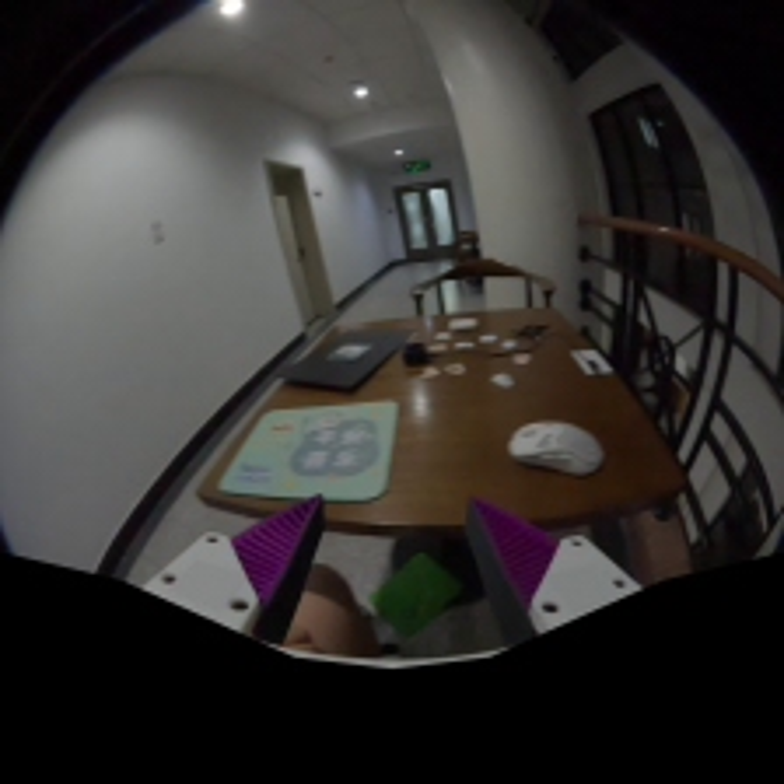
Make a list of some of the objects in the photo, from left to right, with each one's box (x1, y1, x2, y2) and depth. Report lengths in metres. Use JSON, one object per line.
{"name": "small white piece", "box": [144, 532, 262, 634], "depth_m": 0.068}
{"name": "light green mouse pad", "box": [220, 402, 399, 500], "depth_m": 0.438}
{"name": "black laptop", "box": [280, 329, 413, 392], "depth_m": 0.696}
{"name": "green object", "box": [371, 553, 462, 637], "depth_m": 0.834}
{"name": "wooden chair", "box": [410, 259, 556, 315], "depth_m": 1.447}
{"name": "white computer mouse", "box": [508, 424, 606, 476], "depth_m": 0.313}
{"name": "white card", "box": [574, 350, 612, 374], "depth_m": 0.522}

